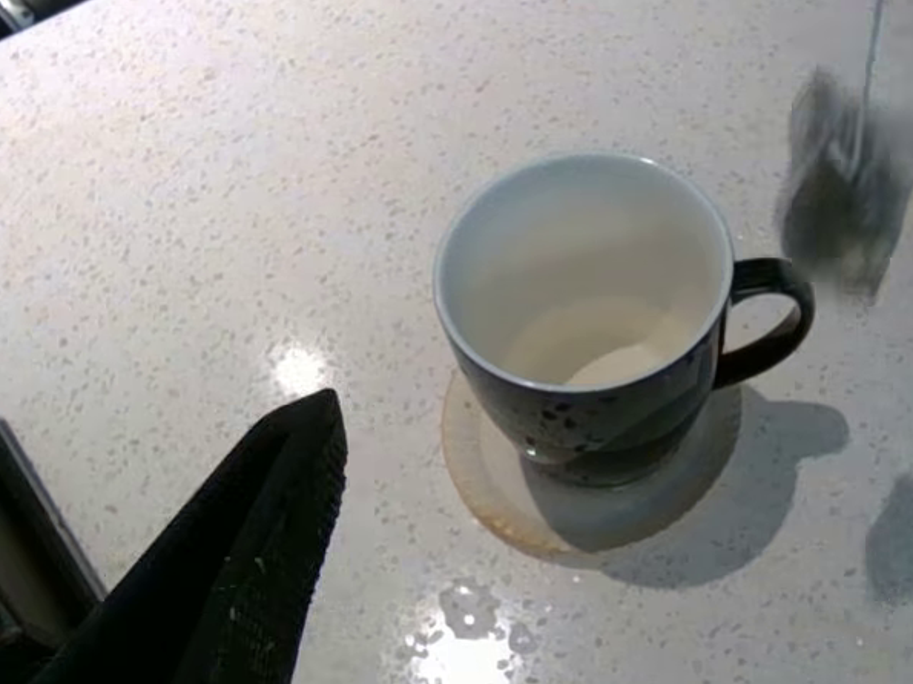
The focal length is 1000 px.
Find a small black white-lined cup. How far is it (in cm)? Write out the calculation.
Location: (591, 279)
Endpoints: (480, 401), (714, 206)
Apparent span = sqrt((714 - 480)^2 + (401 - 206)^2) = 305 px
Actual span: about 9.5 cm
Distance = focal length * actual span / apparent span = 1000 * 9.5 / 305 = 31.1 cm
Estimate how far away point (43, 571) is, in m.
0.36
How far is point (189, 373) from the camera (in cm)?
41.7
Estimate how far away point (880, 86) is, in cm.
45.1
